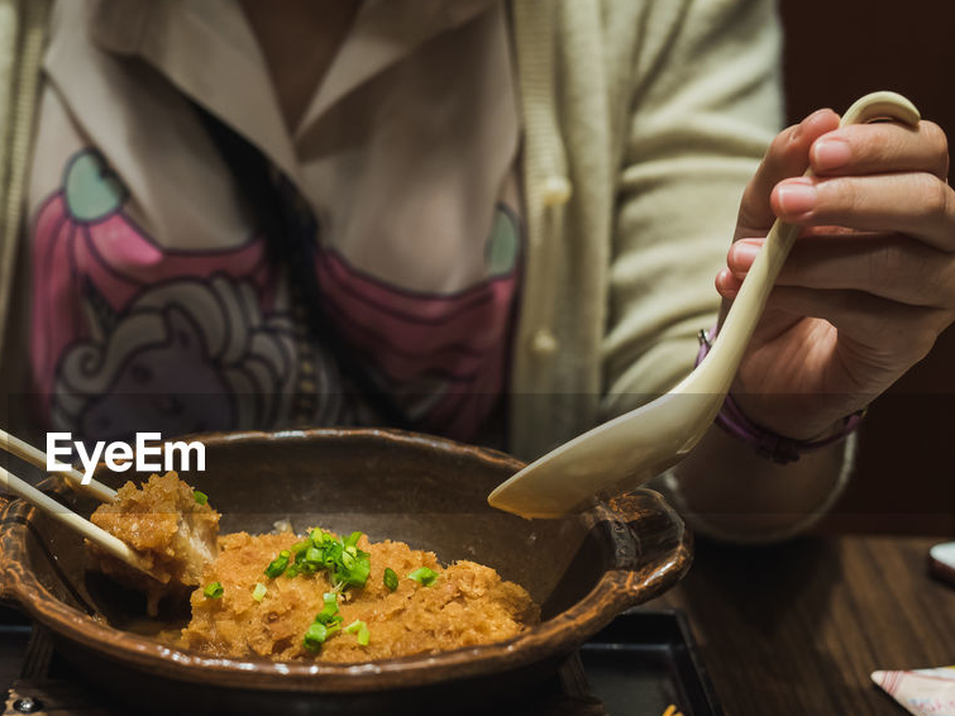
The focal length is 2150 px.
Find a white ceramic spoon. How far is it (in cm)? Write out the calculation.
Pixel: (678, 407)
Edge pixels: (555, 514), (918, 109)
Size in pixels = sqrt((918 - 555)^2 + (514 - 109)^2) = 544 px
Real size ≈ 16.8 cm
Distance = focal length * real size / size in pixels = 2150 * 16.8 / 544 = 66.4 cm
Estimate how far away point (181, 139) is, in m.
0.906
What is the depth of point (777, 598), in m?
0.815
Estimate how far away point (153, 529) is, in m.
0.679
